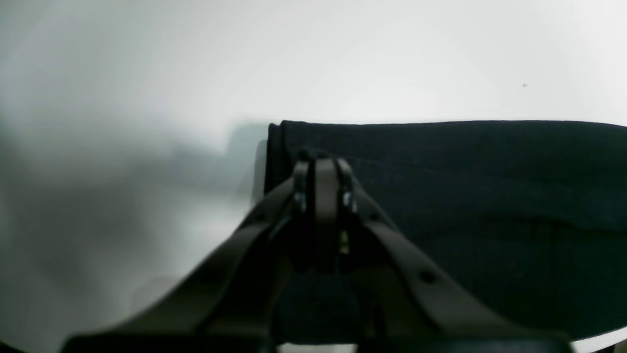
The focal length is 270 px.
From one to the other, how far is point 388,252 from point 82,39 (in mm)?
308

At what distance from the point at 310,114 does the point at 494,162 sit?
0.157m

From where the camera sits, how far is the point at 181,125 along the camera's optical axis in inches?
8.89

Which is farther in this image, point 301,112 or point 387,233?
point 301,112

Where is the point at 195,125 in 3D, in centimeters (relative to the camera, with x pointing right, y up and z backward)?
(-10.5, 4.6, -22.6)

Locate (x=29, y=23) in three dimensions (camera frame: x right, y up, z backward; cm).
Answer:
(-25.4, 13.7, -22.6)

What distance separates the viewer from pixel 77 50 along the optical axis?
226 mm

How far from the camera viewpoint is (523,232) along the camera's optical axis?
208mm

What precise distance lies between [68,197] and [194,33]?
0.175 metres

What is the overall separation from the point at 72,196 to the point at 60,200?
0.035 feet

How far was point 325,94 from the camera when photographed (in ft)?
0.766

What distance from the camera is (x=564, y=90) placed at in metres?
0.238

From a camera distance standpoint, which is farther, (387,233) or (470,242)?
(470,242)

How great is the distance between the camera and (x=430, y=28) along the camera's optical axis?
0.242 metres

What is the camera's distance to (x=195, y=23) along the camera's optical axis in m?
0.231

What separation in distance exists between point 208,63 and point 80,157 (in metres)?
0.134

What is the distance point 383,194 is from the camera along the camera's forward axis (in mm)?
206

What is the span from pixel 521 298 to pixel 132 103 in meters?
0.355

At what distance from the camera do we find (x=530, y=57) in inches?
9.49

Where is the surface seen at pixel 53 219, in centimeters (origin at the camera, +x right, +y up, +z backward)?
(-22.1, -3.4, -21.7)

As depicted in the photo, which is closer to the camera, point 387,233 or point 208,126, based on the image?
point 387,233
